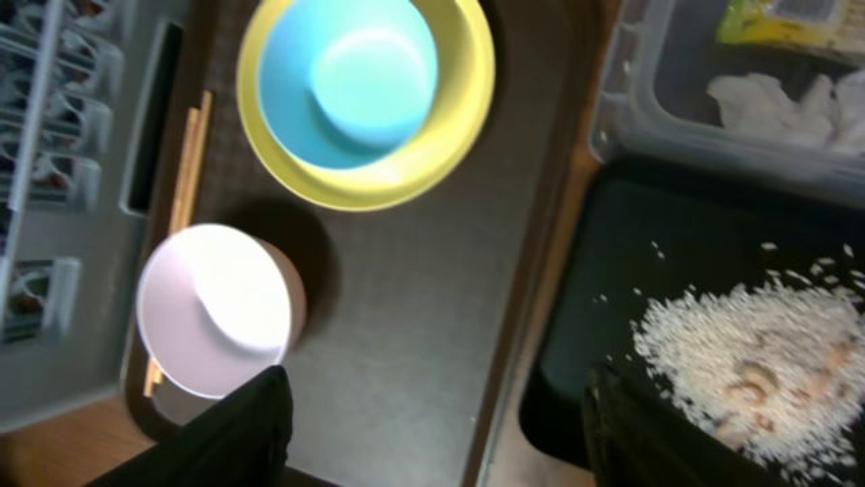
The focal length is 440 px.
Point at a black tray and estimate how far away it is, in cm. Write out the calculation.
Position in the image: (419, 275)
Edges: (159, 173), (540, 259)
Size in pixels = √((540 − 159)² + (259 − 173)²) = 391 px
True size ≈ 30.0 cm
Depth = focal length × true size / size in pixels = 440 × 30.0 / 391 = 33.8 cm
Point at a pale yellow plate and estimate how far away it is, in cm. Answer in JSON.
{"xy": [368, 188], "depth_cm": 31.8}
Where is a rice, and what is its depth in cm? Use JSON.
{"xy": [746, 346], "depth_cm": 27.1}
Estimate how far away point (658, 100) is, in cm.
27.6
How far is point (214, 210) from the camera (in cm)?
35.0
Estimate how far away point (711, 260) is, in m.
0.280
